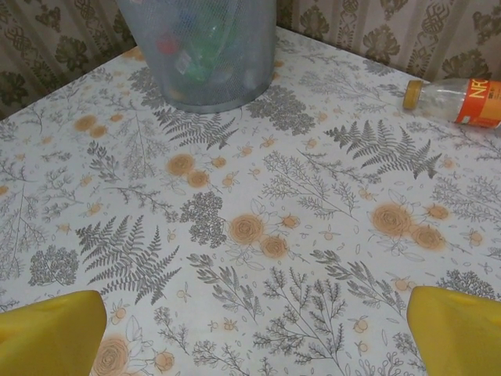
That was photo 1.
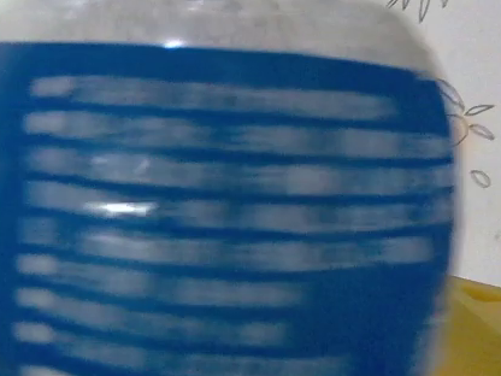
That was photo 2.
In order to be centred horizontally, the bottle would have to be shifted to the right.
